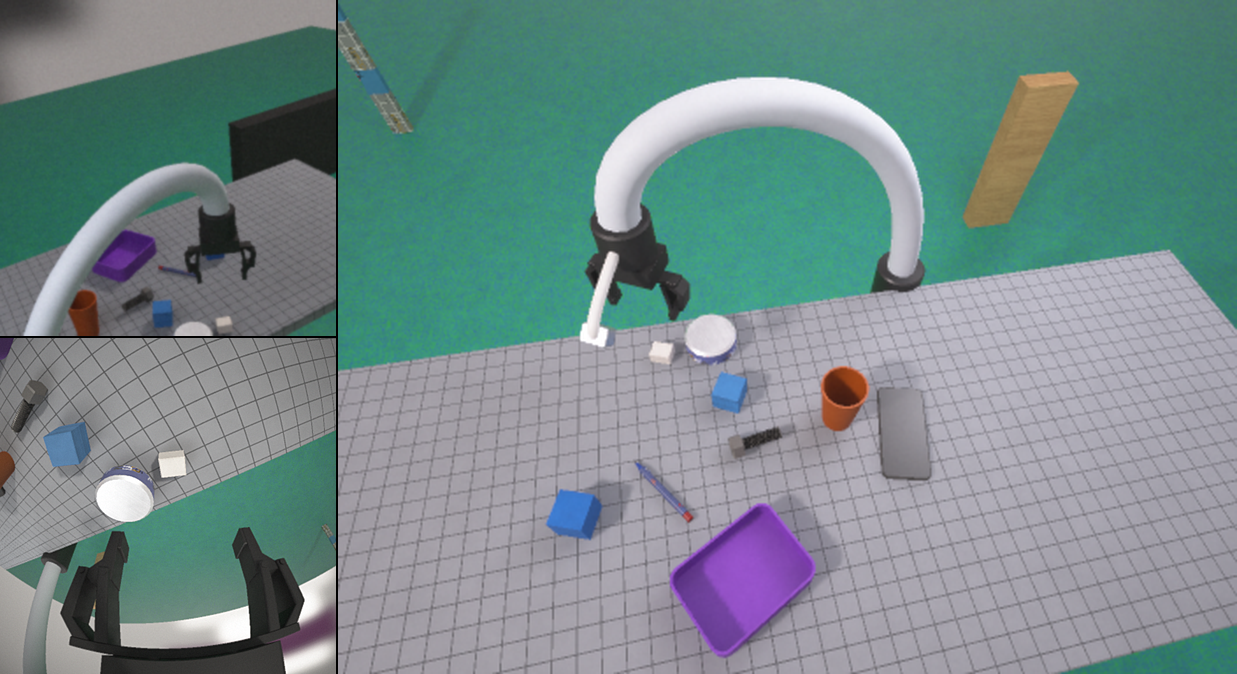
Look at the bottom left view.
Query: Along the line the hand is pointing, how far ahead of the fingertips does the bolt at (30, 396) lie?
A: 11 centimeters B: 21 centimeters C: 5 centimeters D: 42 centimeters
Result: A
Query: what depth is the cube at (67, 445) at
A: 67 centimeters B: 27 centimeters C: 43 centimeters D: 17 centimeters
Result: D
Query: tcp to the block at (172, 463) along the approach axis, how far
A: 11 centimeters B: 7 centimeters
Result: A
Query: how far left-right is the bolt at (30, 396) relative to the hand
A: left by 17 centimeters B: right by 17 centimeters
Result: A
Query: Give the lateral move that would center the gripper on the can at (125, 493).
A: right by 7 centimeters B: left by 7 centimeters
Result: B
